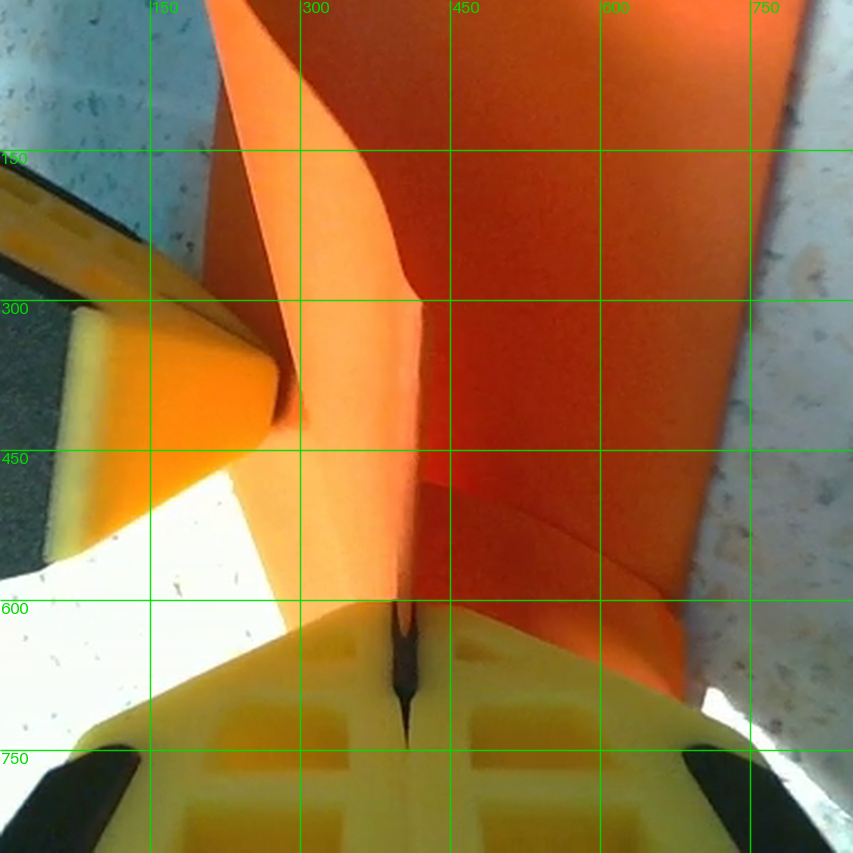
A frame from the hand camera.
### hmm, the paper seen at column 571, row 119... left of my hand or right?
right

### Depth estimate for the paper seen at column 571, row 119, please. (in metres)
0.104 m

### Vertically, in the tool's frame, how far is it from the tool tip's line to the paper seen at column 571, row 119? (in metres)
up: 0.049 m

